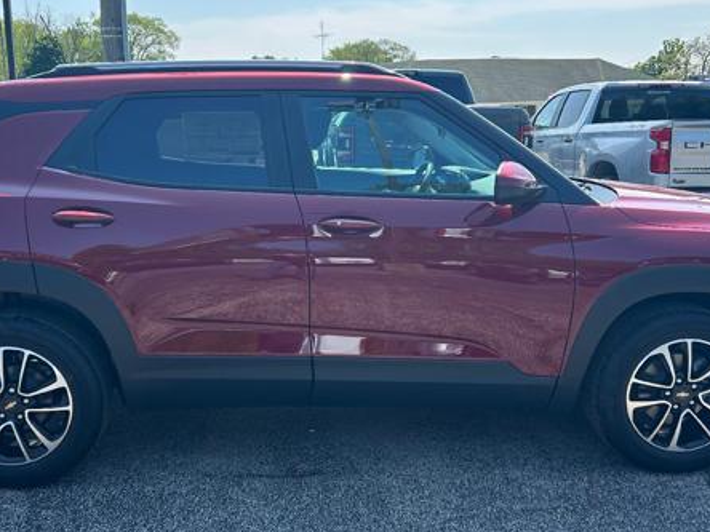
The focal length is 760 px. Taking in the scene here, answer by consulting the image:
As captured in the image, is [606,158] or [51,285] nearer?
[51,285]

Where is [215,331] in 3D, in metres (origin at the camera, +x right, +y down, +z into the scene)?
(-0.61, 0.28, 3.26)

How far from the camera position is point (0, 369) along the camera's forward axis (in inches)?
126

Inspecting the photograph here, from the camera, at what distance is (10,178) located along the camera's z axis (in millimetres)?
3176

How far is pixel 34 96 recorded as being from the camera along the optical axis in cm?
326

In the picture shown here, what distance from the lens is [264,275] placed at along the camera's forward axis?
320cm

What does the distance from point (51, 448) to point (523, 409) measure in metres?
2.13

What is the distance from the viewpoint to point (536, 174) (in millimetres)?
3391

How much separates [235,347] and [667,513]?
6.38 feet

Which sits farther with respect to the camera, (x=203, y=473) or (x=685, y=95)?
(x=685, y=95)

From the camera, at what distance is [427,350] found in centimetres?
333

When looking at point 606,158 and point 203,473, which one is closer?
point 203,473

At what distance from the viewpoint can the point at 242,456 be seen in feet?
12.1

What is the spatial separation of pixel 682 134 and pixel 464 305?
17.2 feet

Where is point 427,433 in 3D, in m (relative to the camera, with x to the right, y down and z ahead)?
(0.38, 0.87, 3.96)

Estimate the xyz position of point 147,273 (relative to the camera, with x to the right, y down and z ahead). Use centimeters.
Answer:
(-88, 3, 316)

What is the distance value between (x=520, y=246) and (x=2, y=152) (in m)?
2.27

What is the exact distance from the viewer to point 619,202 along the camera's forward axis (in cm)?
355

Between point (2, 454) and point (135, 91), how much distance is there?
1714 millimetres

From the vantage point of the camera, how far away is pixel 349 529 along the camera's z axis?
306cm

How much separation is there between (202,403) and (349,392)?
0.66m
